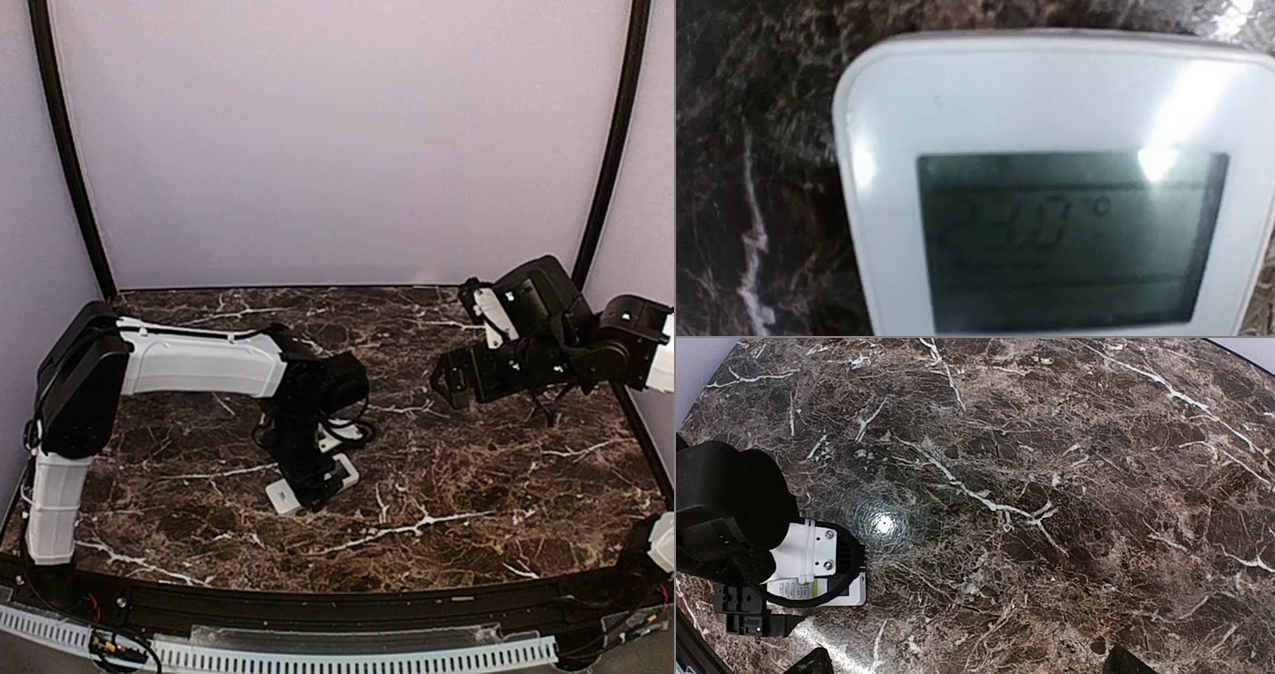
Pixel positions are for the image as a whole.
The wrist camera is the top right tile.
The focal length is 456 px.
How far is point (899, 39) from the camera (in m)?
0.045
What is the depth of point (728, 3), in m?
0.052
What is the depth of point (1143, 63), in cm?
4.5
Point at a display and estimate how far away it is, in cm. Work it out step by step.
Pixel: (1070, 240)
Edges: (925, 245), (1212, 238)
Span in pixels = sqrt((1212 - 925)**2 + (245 - 238)**2) = 287 px
Actual span ~ 3.6 cm
Distance = focal length * actual span / span in pixels = 456 * 3.6 / 287 = 5.7 cm
